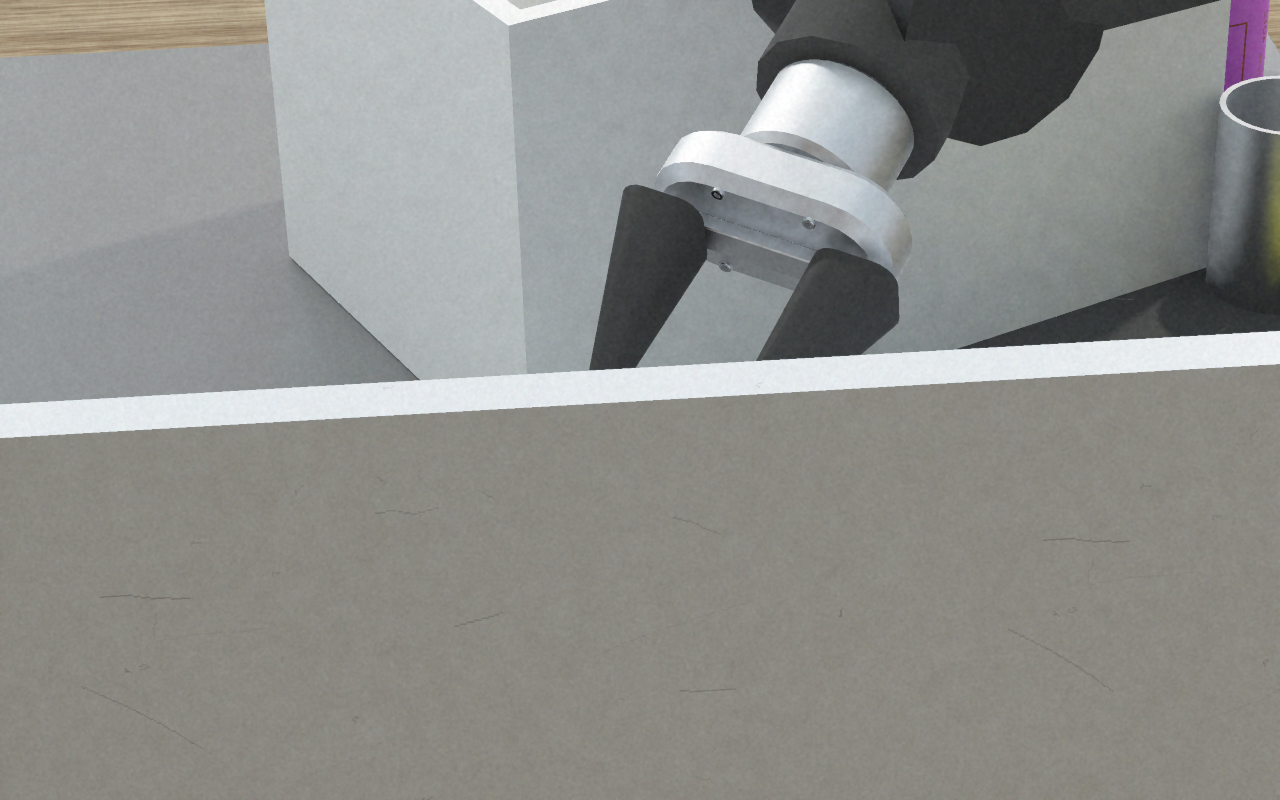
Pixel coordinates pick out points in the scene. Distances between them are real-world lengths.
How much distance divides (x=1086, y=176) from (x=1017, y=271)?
0.055 m

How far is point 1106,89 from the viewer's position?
138.9 cm

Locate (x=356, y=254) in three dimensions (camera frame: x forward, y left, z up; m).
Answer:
(1.428, 0.135, 0.070)

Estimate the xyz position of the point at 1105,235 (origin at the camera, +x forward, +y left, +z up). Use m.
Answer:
(1.430, -0.223, 0.079)

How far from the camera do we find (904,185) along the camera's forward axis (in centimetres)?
135.1

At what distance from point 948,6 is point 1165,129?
0.406 meters

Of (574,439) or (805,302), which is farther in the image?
(805,302)

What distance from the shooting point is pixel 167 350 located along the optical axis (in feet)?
4.707

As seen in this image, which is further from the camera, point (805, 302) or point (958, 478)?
point (805, 302)

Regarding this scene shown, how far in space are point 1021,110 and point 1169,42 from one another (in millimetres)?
341

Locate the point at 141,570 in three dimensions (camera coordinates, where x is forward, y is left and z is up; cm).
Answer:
(91.7, 15.3, -5.2)

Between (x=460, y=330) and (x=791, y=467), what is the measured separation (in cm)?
44.8

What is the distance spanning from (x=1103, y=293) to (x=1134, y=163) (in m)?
0.068

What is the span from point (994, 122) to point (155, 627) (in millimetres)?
358

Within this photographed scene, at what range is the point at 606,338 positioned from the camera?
0.998 m

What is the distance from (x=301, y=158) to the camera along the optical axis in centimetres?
145.8

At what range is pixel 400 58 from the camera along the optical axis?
1.313m

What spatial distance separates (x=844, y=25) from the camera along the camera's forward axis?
103.8 cm

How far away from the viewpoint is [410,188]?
1345mm

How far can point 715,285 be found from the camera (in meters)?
1.320
